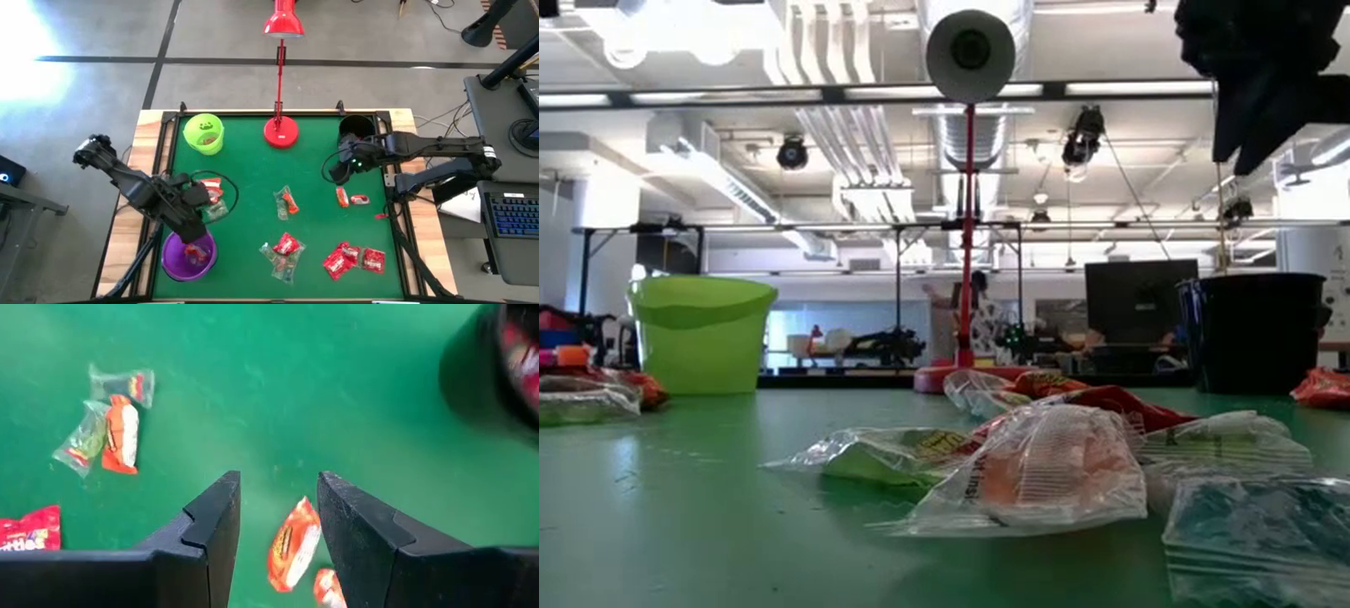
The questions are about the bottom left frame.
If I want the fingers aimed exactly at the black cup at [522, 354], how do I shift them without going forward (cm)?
19.9 right, 3.3 up
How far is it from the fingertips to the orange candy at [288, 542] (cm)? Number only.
18.0
